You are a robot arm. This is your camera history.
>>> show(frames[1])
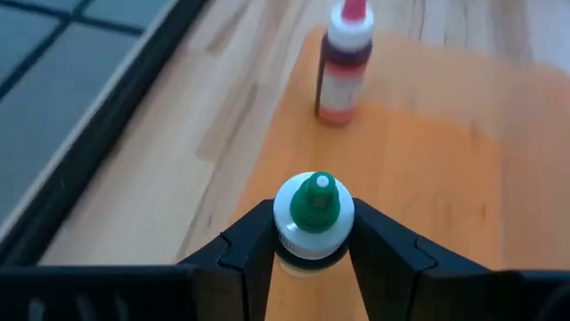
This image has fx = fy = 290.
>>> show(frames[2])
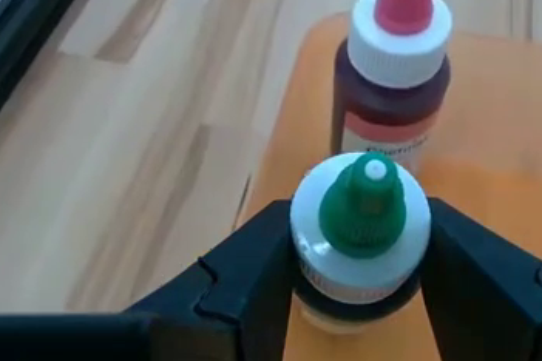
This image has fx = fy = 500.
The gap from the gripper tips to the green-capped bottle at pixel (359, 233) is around 0.9in.
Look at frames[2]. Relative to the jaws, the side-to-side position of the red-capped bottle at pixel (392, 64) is 0.4in to the right.
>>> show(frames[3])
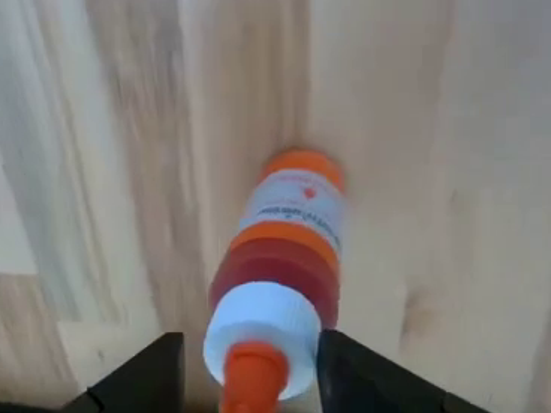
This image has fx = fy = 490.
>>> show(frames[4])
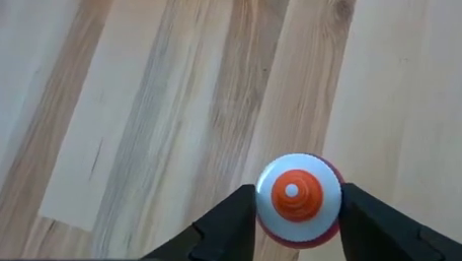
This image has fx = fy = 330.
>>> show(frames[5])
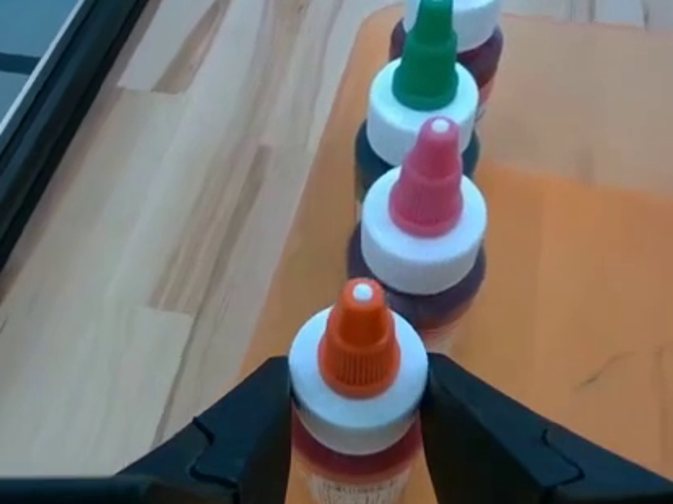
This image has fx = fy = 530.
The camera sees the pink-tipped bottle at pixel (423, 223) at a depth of 4.6in.
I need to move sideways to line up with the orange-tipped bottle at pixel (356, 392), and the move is 0.1in to the left.
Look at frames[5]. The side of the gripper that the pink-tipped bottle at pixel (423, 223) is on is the right.
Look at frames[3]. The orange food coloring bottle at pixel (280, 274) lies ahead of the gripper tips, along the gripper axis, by 0.2in.
